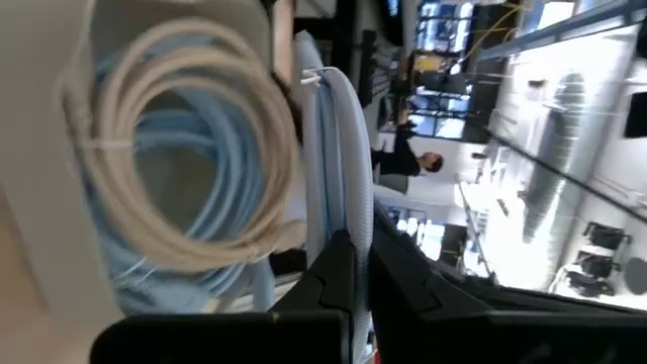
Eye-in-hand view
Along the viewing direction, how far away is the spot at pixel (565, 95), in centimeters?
Roughly 373 centimeters from the viewpoint.

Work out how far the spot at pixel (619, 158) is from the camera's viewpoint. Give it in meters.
Close to 3.24 meters.

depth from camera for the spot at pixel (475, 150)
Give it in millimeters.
The camera is 4952 millimeters from the spot at pixel (475, 150).

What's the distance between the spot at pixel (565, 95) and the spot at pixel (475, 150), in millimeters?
That's roughly 1410 millimeters.

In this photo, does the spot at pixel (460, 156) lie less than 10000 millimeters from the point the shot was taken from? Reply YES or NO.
YES

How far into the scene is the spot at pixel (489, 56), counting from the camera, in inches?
Close to 176 inches.

